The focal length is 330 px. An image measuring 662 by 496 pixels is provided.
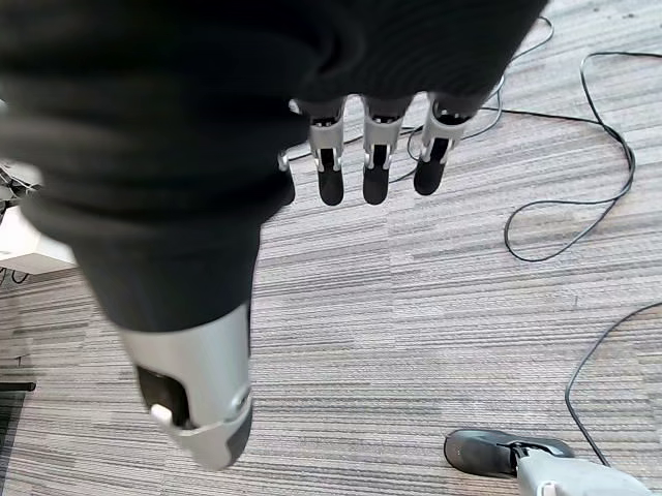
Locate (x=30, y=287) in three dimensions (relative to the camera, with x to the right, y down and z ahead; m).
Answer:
(-1.051, 0.088, 1.186)

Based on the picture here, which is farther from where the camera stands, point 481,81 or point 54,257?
point 54,257

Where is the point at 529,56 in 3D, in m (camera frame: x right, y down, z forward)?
(0.486, -0.476, 0.740)

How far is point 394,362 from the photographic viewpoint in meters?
0.629

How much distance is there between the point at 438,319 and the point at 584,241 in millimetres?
290

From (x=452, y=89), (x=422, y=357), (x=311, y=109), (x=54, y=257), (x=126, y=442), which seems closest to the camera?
(x=452, y=89)

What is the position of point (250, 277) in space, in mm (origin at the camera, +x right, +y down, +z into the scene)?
(-14, 3, 69)

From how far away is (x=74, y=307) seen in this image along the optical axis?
1.049 metres

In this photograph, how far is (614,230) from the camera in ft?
1.866

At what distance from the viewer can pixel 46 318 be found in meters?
1.092

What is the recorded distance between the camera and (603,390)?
50.2 centimetres

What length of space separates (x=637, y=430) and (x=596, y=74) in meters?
0.685

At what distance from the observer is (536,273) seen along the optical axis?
59.0cm

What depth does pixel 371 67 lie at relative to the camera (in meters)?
0.065

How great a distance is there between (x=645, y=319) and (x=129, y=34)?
0.730 meters

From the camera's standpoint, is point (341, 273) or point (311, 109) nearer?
point (311, 109)

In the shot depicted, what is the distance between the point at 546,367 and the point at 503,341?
72 mm

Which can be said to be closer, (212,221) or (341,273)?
(212,221)

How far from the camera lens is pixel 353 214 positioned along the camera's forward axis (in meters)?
0.772

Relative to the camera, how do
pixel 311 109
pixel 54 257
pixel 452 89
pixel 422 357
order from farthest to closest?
pixel 54 257
pixel 422 357
pixel 311 109
pixel 452 89

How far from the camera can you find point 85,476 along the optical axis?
0.824m

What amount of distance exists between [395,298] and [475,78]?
622 millimetres

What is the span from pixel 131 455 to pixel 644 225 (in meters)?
1.172
